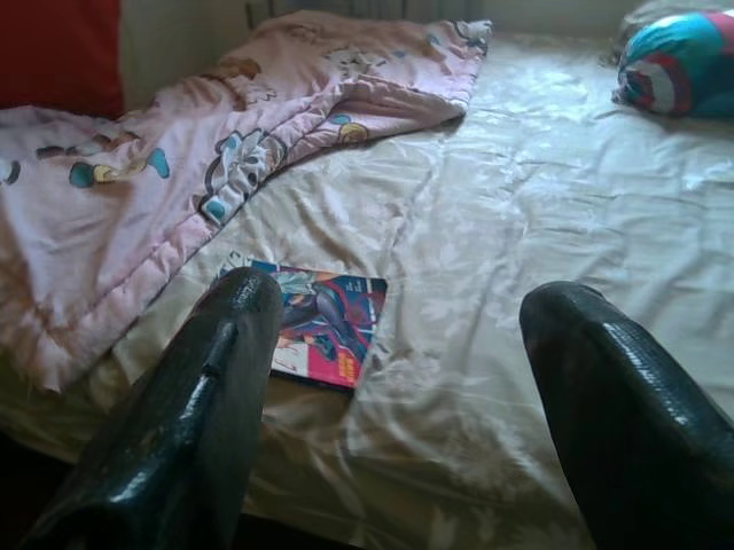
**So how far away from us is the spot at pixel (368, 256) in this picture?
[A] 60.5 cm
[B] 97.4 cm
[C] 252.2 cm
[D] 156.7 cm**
A

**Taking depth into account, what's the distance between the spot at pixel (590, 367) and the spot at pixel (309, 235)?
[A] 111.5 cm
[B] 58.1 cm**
B

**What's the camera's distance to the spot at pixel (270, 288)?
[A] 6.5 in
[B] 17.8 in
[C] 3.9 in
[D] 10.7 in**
C

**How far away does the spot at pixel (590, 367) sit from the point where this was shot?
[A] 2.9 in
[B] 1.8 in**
A

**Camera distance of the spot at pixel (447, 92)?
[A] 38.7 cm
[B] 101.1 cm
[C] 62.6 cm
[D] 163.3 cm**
B

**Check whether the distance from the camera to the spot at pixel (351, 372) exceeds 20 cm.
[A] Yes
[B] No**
A

